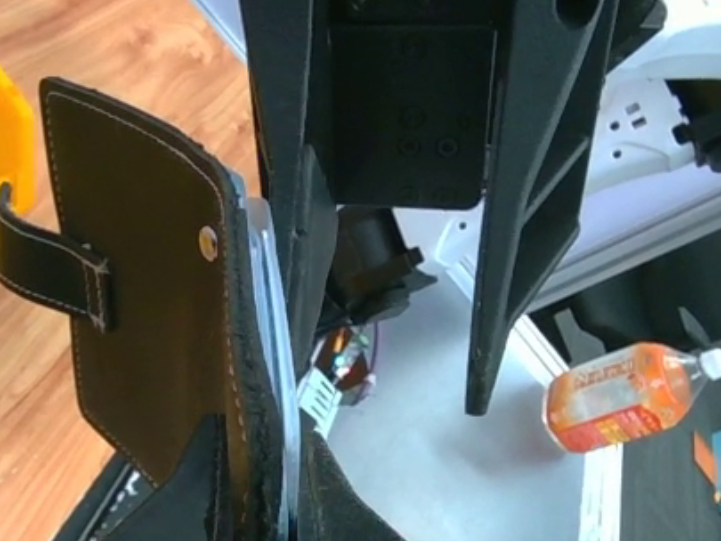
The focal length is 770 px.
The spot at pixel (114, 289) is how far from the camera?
Roughly 17.8 centimeters from the viewpoint.

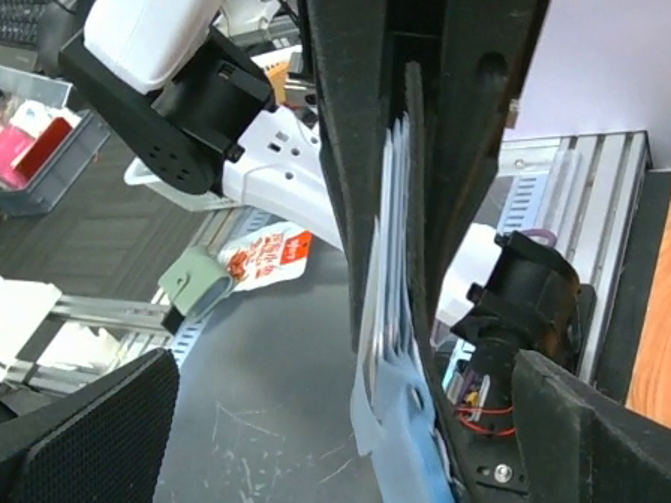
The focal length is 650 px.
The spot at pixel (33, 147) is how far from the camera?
Roughly 343.1 centimeters from the viewpoint.

